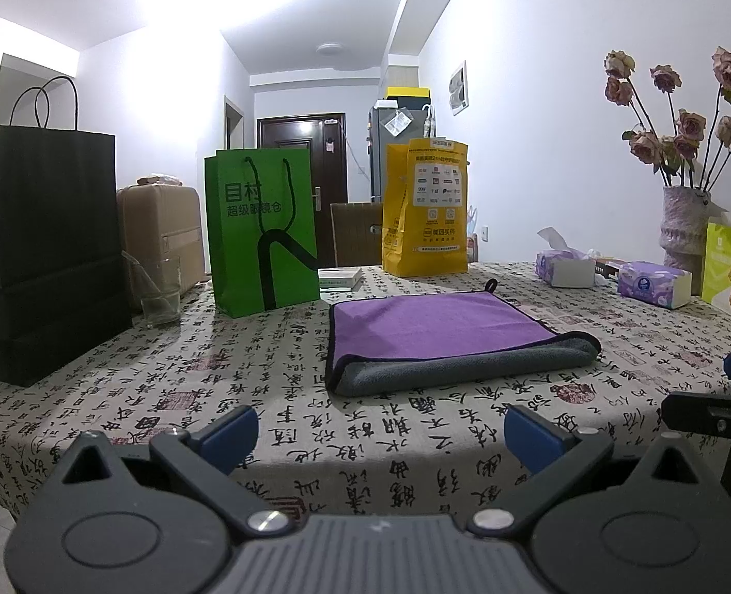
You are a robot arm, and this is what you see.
Given the surface at (340, 282) and the surface at (337, 101), the farther one from the lens is the surface at (337, 101).
In this image, the depth of the surface at (453, 399) is roughly 32.4 cm.
Measured from the camera, the surface at (669, 148) sits behind the surface at (619, 585) by 56.6 cm.
The surface at (129, 173) is at a depth of 265.8 cm.
The camera sees the surface at (688, 291) at a depth of 55.0 cm.
